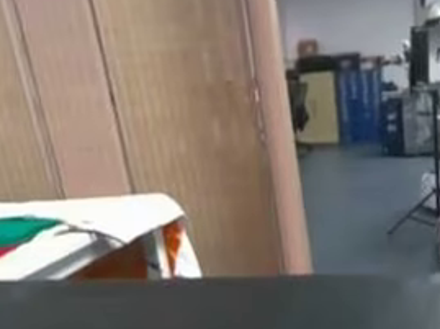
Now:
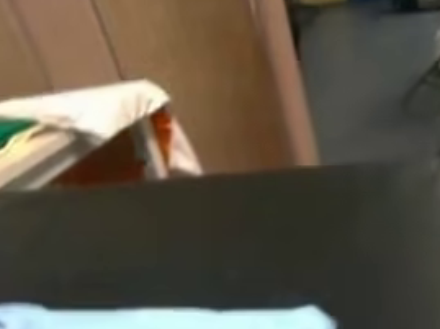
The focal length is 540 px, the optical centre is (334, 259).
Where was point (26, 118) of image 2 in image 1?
[53, 218]
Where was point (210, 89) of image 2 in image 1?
[214, 208]
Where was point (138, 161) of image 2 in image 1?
[149, 265]
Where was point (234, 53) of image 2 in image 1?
[241, 178]
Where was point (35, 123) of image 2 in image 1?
[60, 223]
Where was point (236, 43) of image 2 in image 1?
[243, 170]
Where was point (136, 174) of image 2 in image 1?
[145, 276]
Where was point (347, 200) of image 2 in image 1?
[362, 303]
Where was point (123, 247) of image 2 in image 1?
out of view
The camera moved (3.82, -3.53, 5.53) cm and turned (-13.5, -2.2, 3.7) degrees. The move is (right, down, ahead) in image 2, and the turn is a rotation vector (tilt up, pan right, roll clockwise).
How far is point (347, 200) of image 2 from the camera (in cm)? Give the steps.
In image 1: (362, 303)
Lens distortion: small
With the camera's turn undone = (362, 303) rotated by (13.5, 2.2, -3.7) degrees = (382, 172)
Parallax in x = 382 − 347 = 35 px
Pixels from centre = 382 − 334 = 48 px
Depth = (focal length × move right − pixels from centre × move ahead) / parallax = (540 × 3.82 − 48 × 5.53) / 35 = (2062.8 − 265.44) / 35 = 1797.36 / 35 = 51.4 cm
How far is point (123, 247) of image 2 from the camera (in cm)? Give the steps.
In image 1: out of view, so can't triangulate
Depth by eye ≈ 52.5 cm
